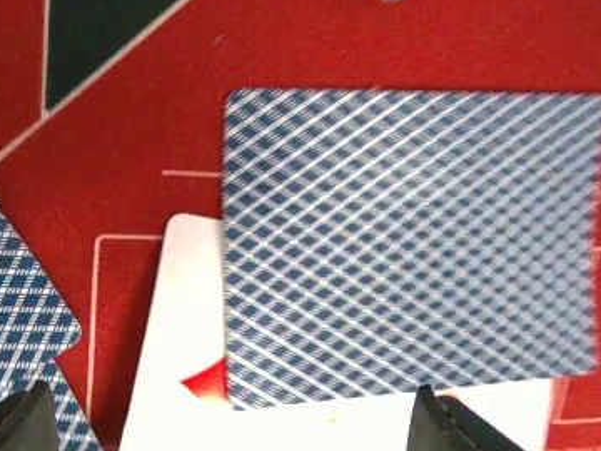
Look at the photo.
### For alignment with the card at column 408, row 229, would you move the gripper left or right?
To grasp the card at column 408, row 229, the jaws have to slide right.

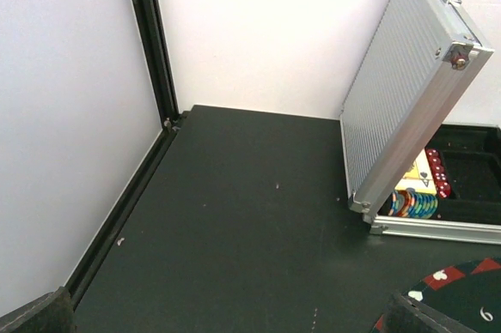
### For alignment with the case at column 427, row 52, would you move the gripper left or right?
To grasp the case at column 427, row 52, the jaws have to slide right.

